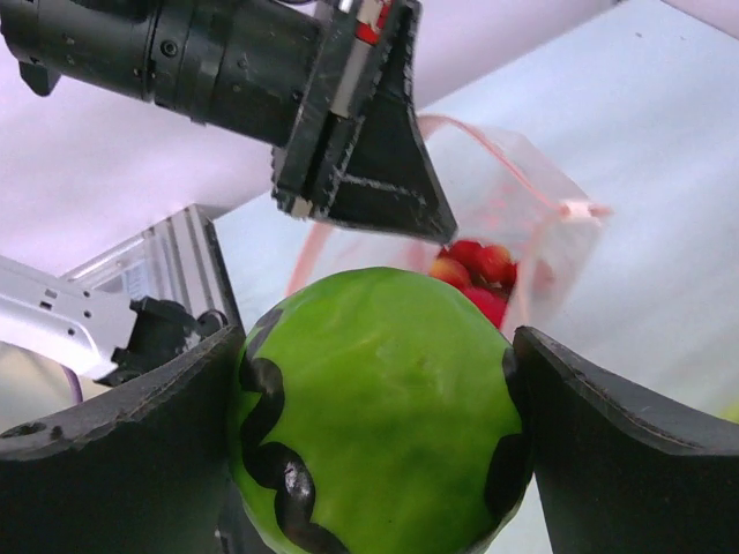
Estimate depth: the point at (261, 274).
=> Looks like 624 mm.
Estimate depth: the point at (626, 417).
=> Looks like 81 mm.
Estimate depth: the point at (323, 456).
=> Looks like 100 mm.
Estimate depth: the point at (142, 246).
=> Looks like 720 mm.
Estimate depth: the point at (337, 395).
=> Looks like 102 mm.
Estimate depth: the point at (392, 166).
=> Looks like 233 mm.
